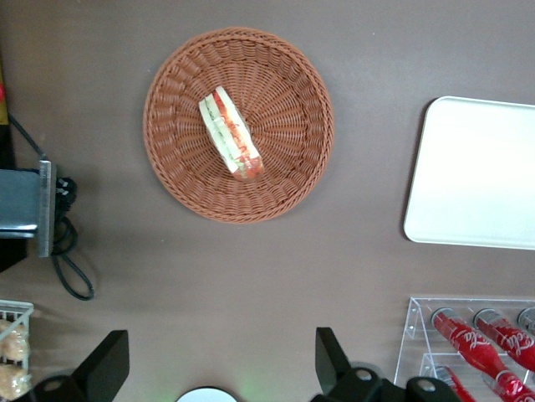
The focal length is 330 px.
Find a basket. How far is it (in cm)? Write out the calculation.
Location: (277, 91)
Endpoints: (238, 28), (238, 223)
Apparent size = 223 - 28 = 195 px
Real size: about 29.6 cm
Depth = focal length * real size / apparent size = 330 * 29.6 / 195 = 50.1 cm
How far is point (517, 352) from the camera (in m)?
0.575
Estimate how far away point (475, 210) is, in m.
0.606
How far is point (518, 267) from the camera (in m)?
0.643
